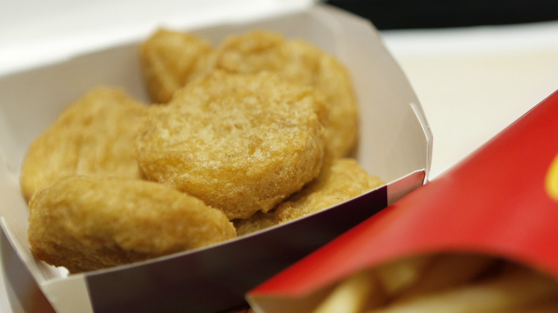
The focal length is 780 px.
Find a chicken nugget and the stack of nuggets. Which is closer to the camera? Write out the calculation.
Chicken nugget: at (118, 222), depth ≈ 17.0 cm
Stack of nuggets: at (192, 153), depth ≈ 19.9 cm
Depths: 17.0 < 19.9
Closer to the camera: chicken nugget
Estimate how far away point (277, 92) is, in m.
0.219
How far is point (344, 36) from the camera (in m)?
0.260
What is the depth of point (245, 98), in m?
0.216
